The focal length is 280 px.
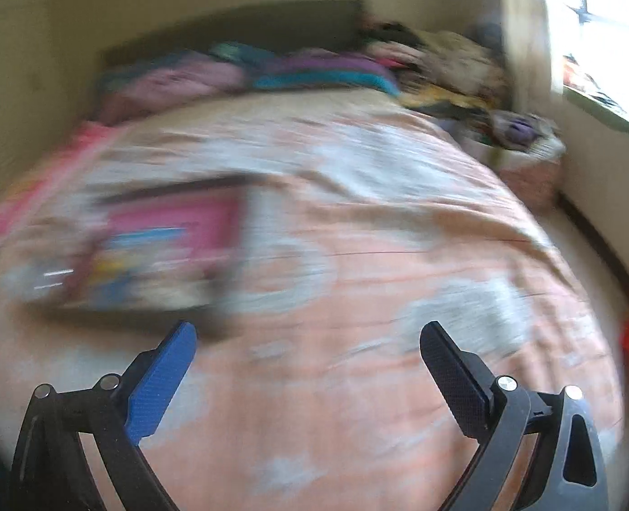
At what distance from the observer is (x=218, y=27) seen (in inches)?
55.11

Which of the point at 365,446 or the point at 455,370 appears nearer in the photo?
the point at 455,370

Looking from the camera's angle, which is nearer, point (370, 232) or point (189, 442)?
point (189, 442)

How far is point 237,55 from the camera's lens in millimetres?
1023

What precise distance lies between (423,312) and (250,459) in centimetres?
17.5

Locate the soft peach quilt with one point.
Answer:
[356, 402]

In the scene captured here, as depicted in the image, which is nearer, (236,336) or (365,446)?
(365,446)

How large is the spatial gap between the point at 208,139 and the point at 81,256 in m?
0.429

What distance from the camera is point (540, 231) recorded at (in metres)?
0.276

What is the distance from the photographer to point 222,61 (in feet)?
3.362

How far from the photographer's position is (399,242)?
283mm

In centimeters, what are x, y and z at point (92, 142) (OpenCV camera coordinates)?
(-86.6, -43.3, 76.1)

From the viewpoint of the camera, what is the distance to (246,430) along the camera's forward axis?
157mm

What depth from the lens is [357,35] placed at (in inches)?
57.46

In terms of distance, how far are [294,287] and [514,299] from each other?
21.4 cm

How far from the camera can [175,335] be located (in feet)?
0.317

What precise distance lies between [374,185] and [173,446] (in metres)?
0.381

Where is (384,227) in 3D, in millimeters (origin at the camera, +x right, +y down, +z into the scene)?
(76, -30, 298)
